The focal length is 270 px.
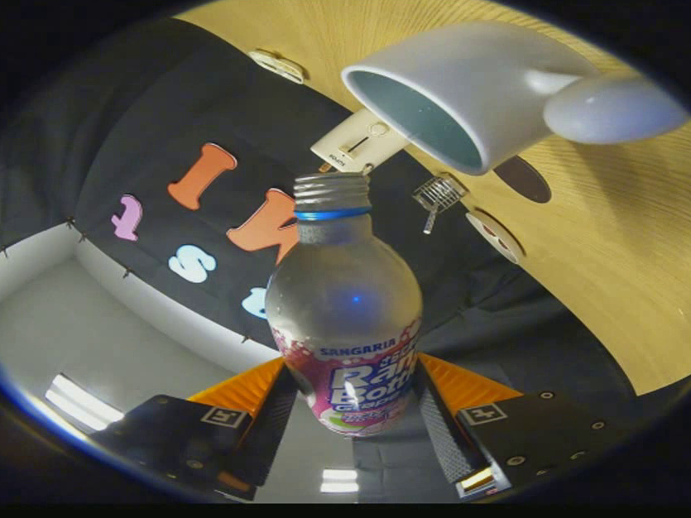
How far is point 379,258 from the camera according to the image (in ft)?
0.326

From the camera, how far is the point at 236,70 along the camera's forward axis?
584 mm

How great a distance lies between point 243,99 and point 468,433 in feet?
3.043

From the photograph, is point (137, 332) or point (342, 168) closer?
point (342, 168)

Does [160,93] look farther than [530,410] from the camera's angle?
Yes

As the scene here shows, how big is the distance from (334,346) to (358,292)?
24 millimetres

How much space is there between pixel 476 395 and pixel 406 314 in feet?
0.172

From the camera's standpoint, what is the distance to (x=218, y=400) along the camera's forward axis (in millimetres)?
87

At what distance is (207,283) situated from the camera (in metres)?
1.053

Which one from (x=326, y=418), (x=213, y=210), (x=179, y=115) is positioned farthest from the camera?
(x=213, y=210)

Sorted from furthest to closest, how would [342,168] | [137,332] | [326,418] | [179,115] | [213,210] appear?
[137,332] → [213,210] → [179,115] → [342,168] → [326,418]

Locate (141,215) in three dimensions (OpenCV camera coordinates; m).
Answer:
(-0.794, -0.197, 0.829)

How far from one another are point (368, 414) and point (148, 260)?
1203 millimetres

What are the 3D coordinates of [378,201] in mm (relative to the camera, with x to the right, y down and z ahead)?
(116, -231, 926)

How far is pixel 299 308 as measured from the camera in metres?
0.093

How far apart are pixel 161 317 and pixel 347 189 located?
1856mm

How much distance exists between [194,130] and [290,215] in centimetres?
48.8

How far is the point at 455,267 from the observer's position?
45.34 inches

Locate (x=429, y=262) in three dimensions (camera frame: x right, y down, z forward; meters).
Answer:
(0.358, 0.018, 1.114)

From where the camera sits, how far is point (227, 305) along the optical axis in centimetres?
113.9

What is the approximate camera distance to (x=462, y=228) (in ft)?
3.372

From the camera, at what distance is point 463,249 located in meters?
1.091

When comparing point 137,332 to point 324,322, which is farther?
point 137,332
